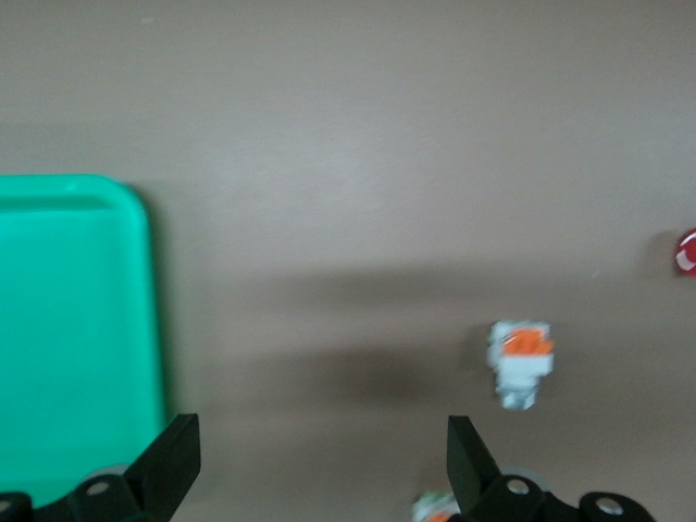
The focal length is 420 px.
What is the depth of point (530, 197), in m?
0.32
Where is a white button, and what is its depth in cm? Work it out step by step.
Location: (520, 362)
Endpoints: (520, 321), (520, 409)
Apparent span = 409 - 321 = 88 px
Real span ~ 6.6 cm
Distance from the camera = focal length * real span / apparent span = 420 * 6.6 / 88 = 31.5 cm
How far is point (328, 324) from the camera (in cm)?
33.2
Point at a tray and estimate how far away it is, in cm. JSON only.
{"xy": [65, 326], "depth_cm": 33.2}
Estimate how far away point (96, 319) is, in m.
0.33
